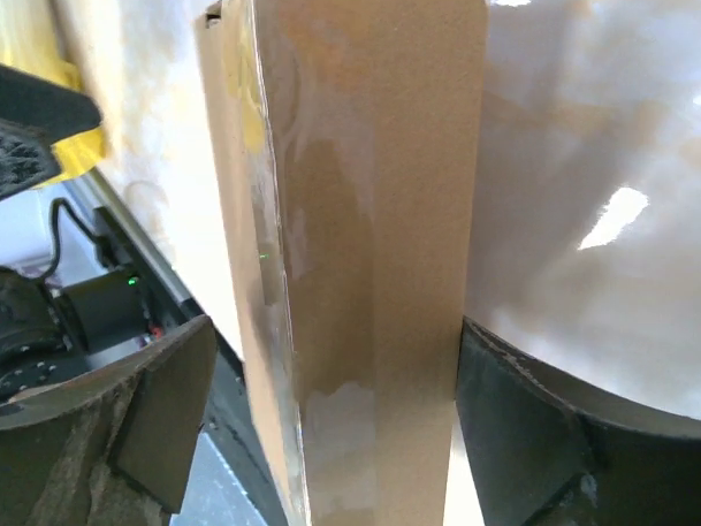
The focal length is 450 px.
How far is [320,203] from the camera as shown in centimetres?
9.5

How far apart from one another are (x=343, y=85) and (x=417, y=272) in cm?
4.6

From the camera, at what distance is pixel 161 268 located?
0.373 metres

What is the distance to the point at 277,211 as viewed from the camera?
3.69 inches

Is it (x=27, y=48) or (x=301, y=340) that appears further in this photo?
(x=27, y=48)

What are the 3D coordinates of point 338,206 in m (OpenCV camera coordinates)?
(-0.002, -0.012, 0.097)

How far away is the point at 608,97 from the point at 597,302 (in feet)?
0.189

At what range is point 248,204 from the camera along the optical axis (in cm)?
12.0

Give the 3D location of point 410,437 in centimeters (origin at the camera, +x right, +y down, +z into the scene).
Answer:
(1.7, 5.1, 13.0)

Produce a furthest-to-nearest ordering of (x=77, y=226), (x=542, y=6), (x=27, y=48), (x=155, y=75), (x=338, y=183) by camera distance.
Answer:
(x=77, y=226) > (x=27, y=48) > (x=155, y=75) > (x=542, y=6) > (x=338, y=183)

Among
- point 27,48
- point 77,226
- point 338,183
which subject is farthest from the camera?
point 77,226

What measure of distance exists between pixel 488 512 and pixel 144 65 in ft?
1.010

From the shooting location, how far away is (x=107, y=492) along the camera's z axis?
84mm

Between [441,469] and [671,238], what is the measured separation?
92 millimetres

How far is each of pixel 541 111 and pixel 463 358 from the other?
0.073 metres

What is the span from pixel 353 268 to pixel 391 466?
6.6cm

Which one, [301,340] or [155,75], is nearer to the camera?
[301,340]

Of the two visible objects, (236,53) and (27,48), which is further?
(27,48)

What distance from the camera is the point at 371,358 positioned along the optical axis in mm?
114

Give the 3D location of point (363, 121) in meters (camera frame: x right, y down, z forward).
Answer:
(0.003, -0.029, 0.091)

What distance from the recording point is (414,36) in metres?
0.087

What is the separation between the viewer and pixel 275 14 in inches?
3.12

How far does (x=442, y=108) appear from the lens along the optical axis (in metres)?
0.095
